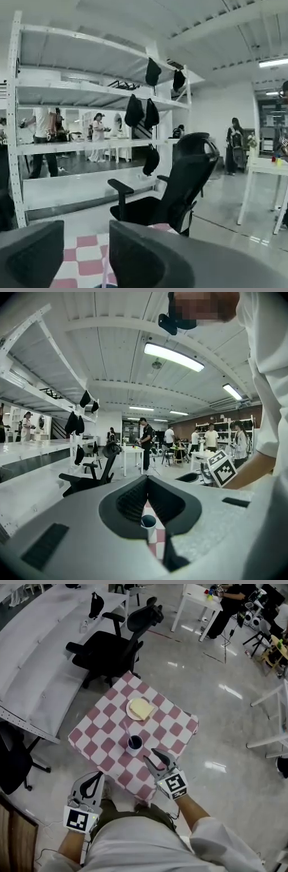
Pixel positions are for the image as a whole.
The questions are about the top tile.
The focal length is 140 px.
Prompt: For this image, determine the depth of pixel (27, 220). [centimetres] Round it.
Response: I'd estimate 100 centimetres.

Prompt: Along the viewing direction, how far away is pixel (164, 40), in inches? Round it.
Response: It's 95 inches away.

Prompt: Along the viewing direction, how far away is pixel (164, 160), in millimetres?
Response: 2266 millimetres.

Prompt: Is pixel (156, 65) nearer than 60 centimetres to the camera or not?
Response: no

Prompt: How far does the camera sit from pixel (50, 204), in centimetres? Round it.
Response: Roughly 73 centimetres from the viewpoint.

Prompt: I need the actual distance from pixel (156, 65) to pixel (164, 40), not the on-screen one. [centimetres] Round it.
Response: Close to 159 centimetres.

